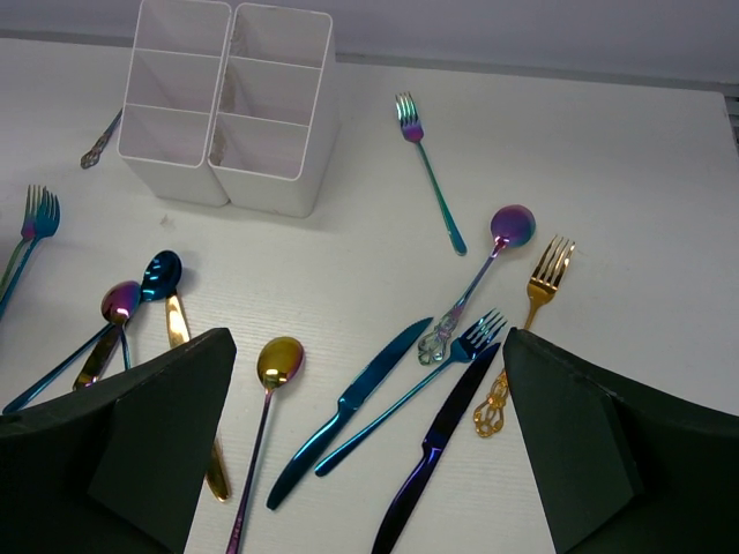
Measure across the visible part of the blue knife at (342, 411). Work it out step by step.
Physical size ≈ 20.1 cm
Endpoints: (267, 503), (416, 322)
Size in pixels = √((416 - 267)² + (503 - 322)²) = 234 px
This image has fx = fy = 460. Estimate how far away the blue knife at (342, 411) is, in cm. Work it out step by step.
Distance = focal length · physical size / size in pixels = 460 · 20.1 / 234 = 39.5 cm
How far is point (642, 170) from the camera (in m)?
0.493
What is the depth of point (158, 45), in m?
0.463
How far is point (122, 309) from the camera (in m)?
0.433
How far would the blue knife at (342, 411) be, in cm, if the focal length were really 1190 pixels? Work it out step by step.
Distance = focal length · physical size / size in pixels = 1190 · 20.1 / 234 = 102.2 cm
